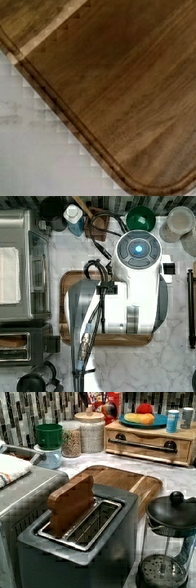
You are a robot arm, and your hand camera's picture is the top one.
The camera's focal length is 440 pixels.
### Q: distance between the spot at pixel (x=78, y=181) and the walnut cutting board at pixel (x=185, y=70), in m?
0.165 m or so.

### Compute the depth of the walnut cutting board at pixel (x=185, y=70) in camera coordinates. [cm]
It's 44.9 cm away.

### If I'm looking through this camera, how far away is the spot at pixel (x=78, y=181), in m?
0.477 m, roughly.

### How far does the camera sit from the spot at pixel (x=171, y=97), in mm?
The camera is 450 mm from the spot at pixel (x=171, y=97).

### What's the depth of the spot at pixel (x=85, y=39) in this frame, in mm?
Looks like 472 mm.

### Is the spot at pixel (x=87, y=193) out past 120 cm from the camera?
No

